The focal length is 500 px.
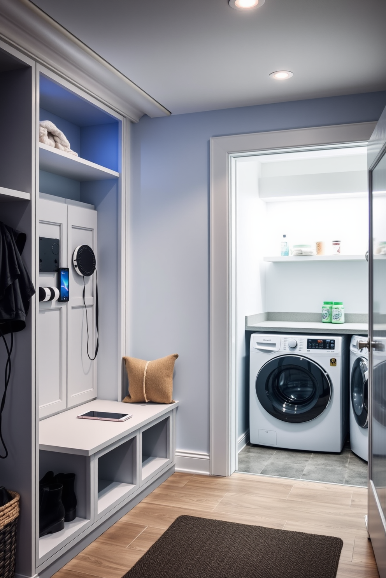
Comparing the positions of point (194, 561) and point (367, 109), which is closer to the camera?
point (194, 561)

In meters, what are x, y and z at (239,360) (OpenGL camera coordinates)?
(0.36, -0.55, -3.85)

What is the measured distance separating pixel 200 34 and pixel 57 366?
1.89 metres

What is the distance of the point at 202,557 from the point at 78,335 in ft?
4.76

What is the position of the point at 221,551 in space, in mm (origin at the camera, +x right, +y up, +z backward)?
(131, -1200, -2303)

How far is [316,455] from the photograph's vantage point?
146 inches

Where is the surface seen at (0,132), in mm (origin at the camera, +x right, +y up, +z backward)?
(-837, 680, -2191)

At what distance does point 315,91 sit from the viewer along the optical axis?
2.90 m

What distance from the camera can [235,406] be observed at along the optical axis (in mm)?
3359

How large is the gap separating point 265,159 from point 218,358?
53.2 inches

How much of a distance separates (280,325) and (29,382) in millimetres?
2385

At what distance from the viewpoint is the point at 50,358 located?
9.25ft

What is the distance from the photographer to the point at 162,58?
2.46 meters

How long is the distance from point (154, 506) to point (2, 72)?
90.9 inches

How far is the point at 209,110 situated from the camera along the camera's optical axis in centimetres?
323

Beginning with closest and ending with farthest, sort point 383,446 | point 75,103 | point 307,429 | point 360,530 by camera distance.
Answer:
point 383,446, point 360,530, point 75,103, point 307,429

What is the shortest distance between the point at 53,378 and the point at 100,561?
1.01m

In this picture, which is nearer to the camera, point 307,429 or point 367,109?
point 367,109

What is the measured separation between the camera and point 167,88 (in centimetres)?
286

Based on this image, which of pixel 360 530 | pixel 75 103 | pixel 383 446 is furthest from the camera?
pixel 75 103

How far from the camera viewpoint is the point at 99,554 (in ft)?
7.48

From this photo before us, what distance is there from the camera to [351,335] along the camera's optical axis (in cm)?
394

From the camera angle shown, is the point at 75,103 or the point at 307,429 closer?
the point at 75,103
